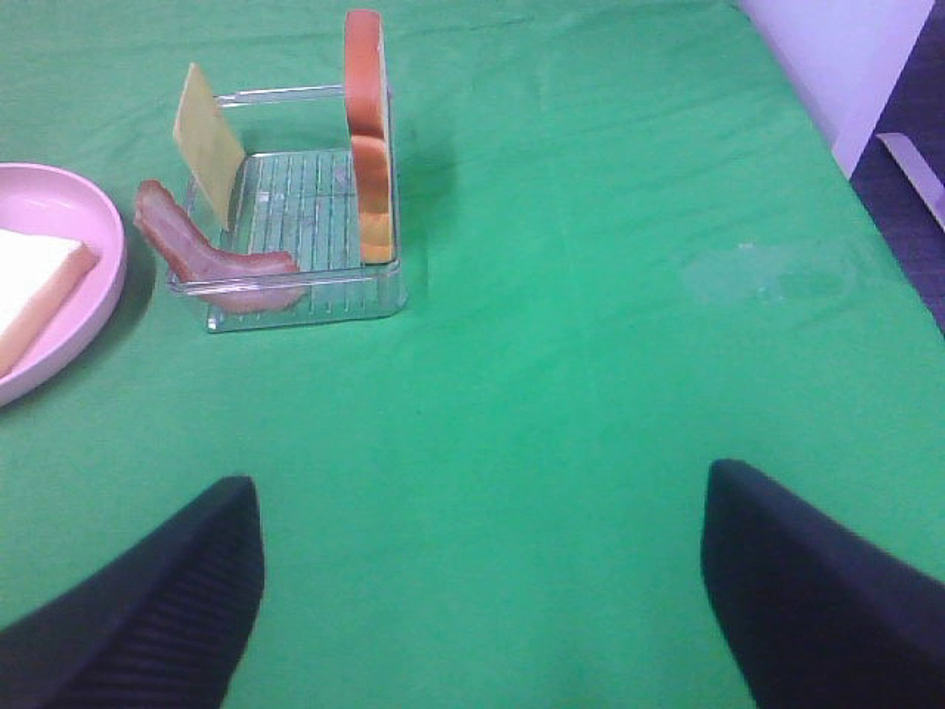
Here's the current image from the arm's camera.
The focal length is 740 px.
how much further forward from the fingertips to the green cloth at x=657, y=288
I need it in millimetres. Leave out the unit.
344
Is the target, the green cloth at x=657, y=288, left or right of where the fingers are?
right
